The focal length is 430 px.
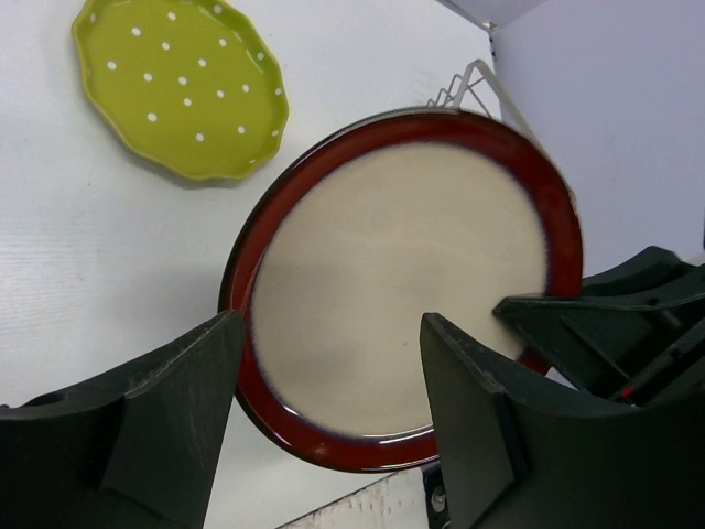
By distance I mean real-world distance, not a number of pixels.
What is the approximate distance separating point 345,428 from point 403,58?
1.874 feet

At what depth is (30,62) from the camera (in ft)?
1.072

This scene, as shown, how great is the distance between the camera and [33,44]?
330mm

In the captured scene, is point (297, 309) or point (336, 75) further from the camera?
point (336, 75)

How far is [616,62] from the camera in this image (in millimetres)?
718

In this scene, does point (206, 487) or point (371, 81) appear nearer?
point (206, 487)

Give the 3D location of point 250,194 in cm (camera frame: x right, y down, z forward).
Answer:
(-9.9, -7.7, 43.5)

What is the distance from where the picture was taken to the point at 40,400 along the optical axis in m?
0.074

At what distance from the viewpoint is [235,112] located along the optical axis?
428 mm

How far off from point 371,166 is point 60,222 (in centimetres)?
26.2

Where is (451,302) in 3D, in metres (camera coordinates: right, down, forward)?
(0.058, 0.018, 0.244)

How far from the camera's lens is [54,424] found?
54 millimetres

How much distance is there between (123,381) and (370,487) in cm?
45.8

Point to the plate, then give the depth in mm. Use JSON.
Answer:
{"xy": [408, 276], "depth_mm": 231}

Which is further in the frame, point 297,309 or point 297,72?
point 297,72

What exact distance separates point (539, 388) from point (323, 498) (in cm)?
42.0

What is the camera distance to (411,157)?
204mm

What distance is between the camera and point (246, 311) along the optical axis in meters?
0.197
